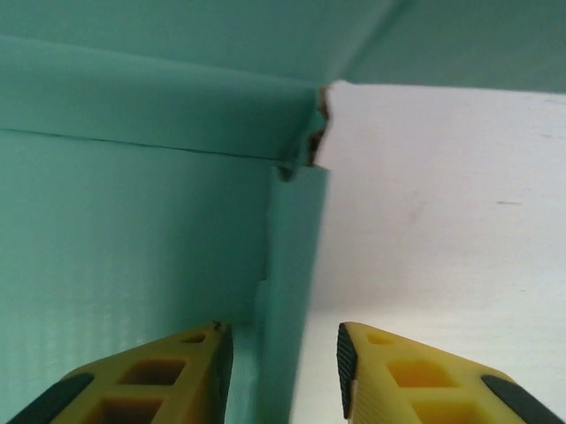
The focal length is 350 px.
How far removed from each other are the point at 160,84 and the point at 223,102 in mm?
15

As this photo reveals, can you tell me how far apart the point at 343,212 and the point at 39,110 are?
0.079 meters

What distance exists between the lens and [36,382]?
0.094 m

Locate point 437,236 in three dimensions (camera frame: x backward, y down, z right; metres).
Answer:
(-0.104, 0.008, 0.046)

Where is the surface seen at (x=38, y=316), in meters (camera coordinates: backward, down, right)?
(-0.090, 0.028, -0.065)

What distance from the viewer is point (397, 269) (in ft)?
0.343

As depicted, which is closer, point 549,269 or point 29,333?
point 29,333

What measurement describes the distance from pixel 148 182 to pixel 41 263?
3.5cm

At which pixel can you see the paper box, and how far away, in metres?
(133, 230), 0.089 metres

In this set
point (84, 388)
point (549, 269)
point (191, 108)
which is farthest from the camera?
point (549, 269)

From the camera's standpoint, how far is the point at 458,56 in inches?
3.60

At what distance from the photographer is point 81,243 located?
88 mm

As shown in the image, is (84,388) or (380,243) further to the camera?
(380,243)

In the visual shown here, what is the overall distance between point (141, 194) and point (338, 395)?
0.087 meters

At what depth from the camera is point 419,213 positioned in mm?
101

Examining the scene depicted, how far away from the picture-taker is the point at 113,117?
8.1 cm

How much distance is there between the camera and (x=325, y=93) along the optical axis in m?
0.088

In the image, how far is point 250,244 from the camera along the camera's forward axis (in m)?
0.095
